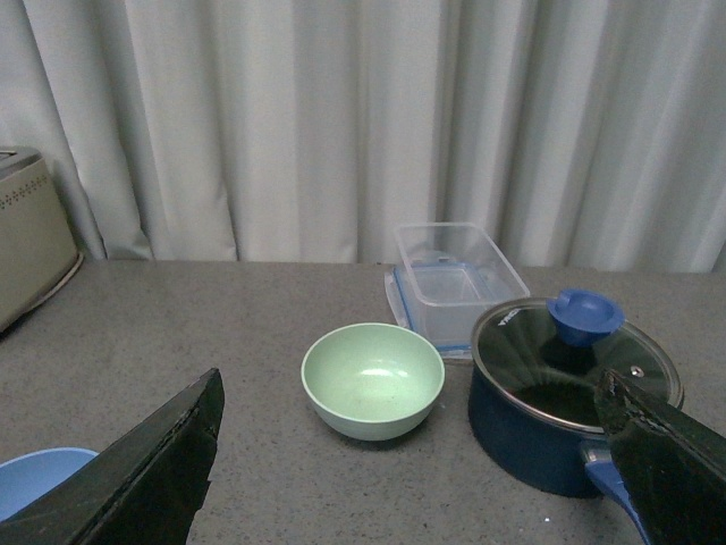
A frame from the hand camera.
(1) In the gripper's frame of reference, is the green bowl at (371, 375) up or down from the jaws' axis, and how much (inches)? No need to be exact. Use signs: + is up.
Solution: -10
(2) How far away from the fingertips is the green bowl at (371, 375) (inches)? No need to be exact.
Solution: 15
